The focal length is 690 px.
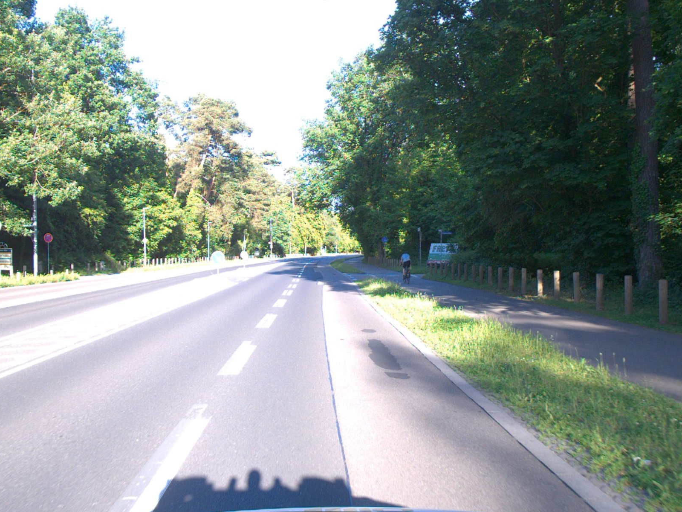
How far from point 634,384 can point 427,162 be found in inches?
2232

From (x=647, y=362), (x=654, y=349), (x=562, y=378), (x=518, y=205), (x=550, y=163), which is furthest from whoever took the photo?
(x=518, y=205)

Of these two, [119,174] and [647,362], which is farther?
[119,174]

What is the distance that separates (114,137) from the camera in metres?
57.7

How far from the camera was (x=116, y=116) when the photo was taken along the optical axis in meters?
57.7

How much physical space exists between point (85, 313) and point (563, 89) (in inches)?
659

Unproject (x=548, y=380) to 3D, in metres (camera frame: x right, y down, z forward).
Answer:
(2.43, 1.40, 8.16)

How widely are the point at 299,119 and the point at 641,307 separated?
2409 inches

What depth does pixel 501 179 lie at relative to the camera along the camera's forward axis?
22.6 m

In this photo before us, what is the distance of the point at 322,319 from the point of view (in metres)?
16.0

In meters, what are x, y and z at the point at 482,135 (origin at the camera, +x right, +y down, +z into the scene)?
(5.28, -4.27, 25.78)

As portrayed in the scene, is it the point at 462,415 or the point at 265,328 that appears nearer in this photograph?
the point at 462,415

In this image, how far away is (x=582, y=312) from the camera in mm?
17160

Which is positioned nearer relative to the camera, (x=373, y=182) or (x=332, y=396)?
(x=332, y=396)

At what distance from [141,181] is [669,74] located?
58.7 metres

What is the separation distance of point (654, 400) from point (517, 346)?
379 centimetres

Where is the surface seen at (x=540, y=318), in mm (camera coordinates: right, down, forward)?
(4576, 1367, 15962)

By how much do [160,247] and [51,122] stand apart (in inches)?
1553

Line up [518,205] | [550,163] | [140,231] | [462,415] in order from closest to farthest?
1. [462,415]
2. [550,163]
3. [518,205]
4. [140,231]

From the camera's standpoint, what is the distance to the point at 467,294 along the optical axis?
25249 millimetres

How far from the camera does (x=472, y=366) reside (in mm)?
9640

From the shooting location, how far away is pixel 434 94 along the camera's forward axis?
23504 mm

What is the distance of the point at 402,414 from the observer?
6715 millimetres
